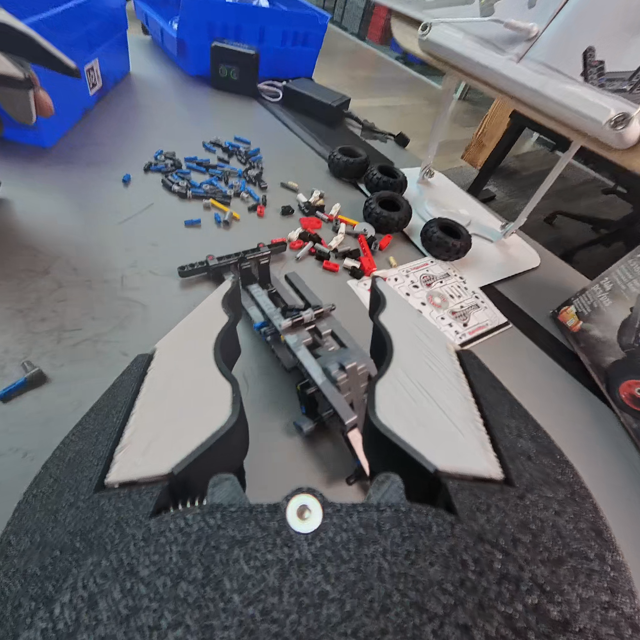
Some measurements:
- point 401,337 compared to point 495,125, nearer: point 401,337
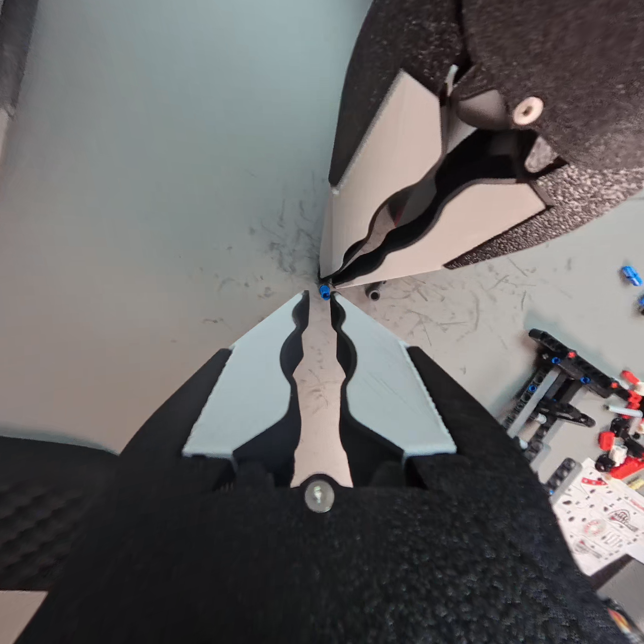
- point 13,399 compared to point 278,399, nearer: point 278,399
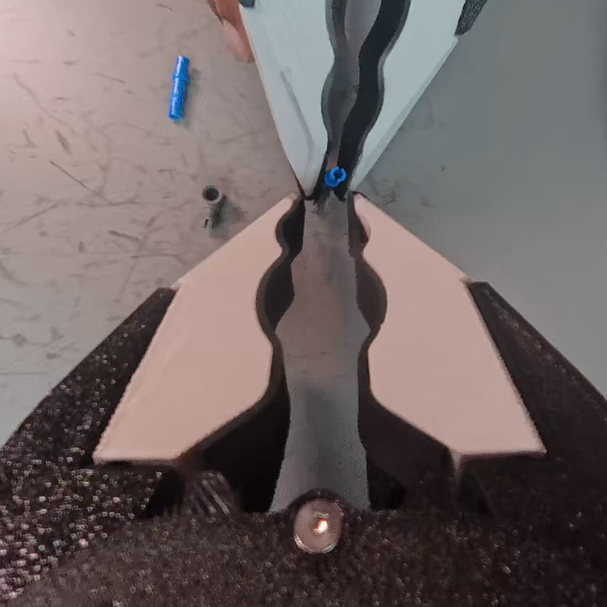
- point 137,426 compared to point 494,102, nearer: point 137,426
